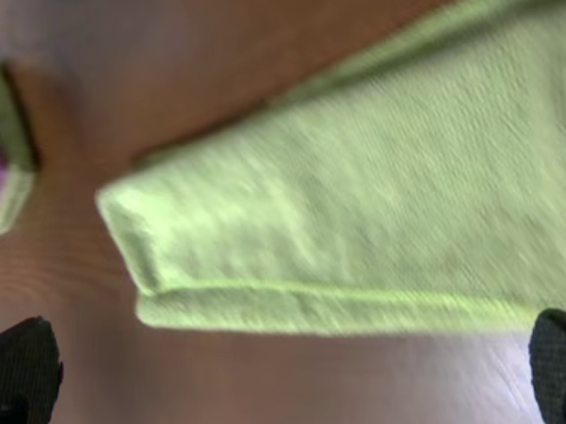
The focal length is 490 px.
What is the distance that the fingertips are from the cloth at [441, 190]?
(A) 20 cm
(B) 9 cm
(B) 9 cm
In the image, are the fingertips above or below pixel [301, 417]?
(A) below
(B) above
(B) above
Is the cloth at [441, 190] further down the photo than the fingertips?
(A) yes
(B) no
(B) no
